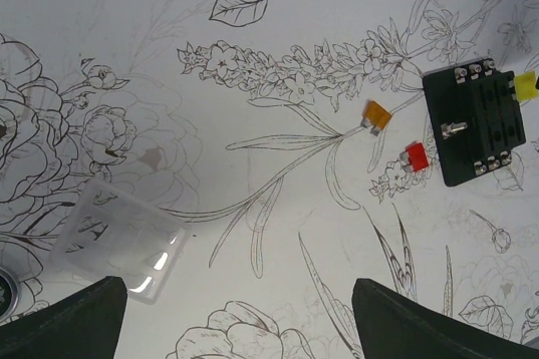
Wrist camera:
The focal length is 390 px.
- What about the small yellow fuse located at <376, 116>, within 40 cm of the jaw tips? (Y/N)
- Y
- Can you tell me the distance from the gripper's fingers to the red fuse located at <417, 156>?
- approx. 20.7 cm
